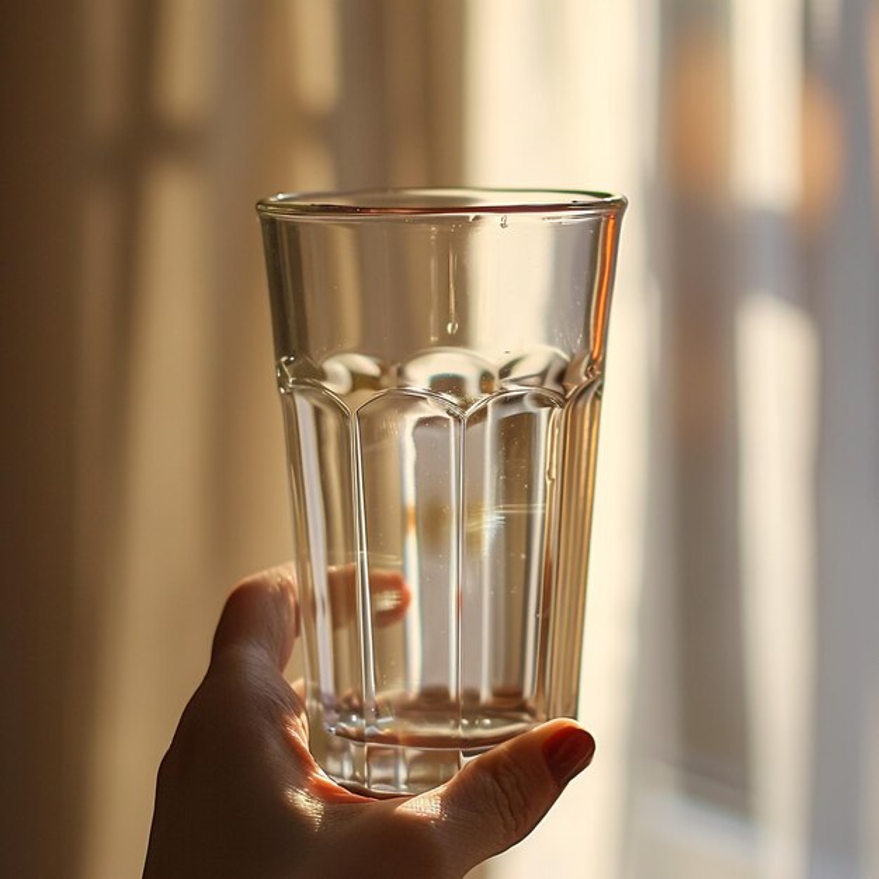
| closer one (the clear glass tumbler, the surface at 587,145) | the clear glass tumbler |
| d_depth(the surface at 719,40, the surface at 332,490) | 161mm |
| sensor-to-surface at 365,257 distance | 453mm |
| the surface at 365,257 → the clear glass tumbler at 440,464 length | 53mm |
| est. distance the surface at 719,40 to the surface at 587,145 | 61mm |
